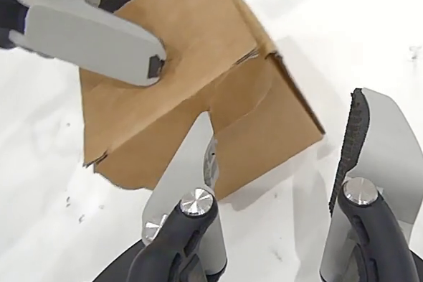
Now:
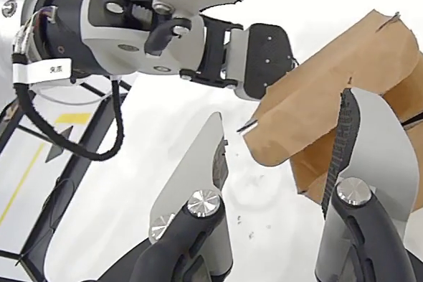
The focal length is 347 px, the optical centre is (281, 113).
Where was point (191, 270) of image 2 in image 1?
on the gripper
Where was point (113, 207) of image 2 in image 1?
out of view
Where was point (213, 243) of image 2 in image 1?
on the gripper
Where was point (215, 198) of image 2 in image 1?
on the gripper
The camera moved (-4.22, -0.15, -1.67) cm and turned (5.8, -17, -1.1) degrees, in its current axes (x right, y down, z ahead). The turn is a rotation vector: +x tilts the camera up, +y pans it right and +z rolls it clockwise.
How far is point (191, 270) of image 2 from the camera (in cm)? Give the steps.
Match in image 1: it moves with the camera, so can't triangulate
Depth ≈ 7.8 cm
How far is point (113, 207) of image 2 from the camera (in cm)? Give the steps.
Match in image 1: out of view, so can't triangulate
Depth ≈ 42.8 cm
